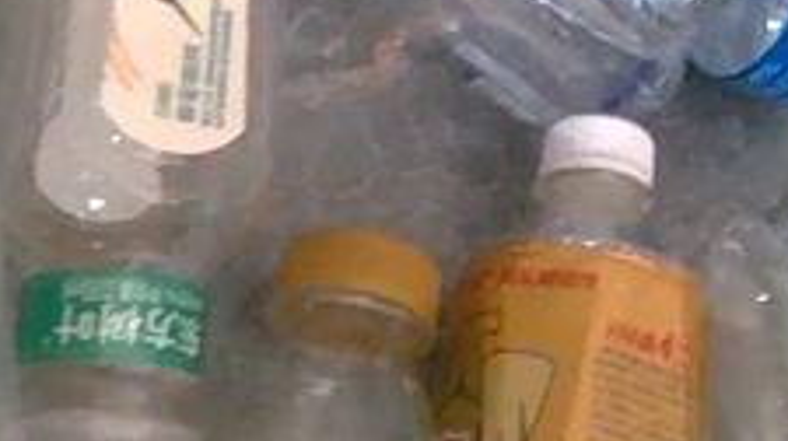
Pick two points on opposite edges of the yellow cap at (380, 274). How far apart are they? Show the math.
Physical size ≈ 3.6 cm
Endpoints: (286, 258), (437, 285)
Size in pixels = sqrt((437 - 286)^2 + (285 - 258)^2) = 153 px
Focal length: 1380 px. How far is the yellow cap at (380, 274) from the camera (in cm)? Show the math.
Distance from the camera = focal length * physical size / size in pixels = 1380 * 3.6 / 153 = 32.5 cm
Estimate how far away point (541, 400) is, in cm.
31.0
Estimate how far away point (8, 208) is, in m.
0.29
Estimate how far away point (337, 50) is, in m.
0.39
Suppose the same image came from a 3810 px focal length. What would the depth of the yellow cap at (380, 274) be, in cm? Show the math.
Distance from the camera = focal length * physical size / size in pixels = 3810 * 3.6 / 153 = 89.6 cm
